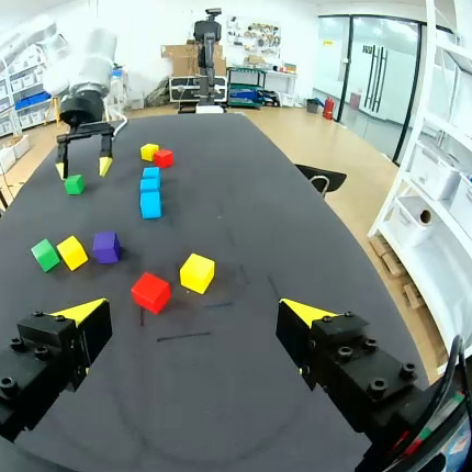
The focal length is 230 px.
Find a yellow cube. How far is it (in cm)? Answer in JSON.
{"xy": [199, 268], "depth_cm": 25.9}
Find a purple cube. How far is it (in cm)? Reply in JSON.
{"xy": [105, 245], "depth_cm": 28.2}
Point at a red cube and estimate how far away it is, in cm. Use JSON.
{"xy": [153, 290], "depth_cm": 23.6}
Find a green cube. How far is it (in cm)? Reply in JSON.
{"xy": [45, 254], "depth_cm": 26.7}
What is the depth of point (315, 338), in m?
0.067
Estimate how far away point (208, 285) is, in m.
0.273
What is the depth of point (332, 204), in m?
1.712
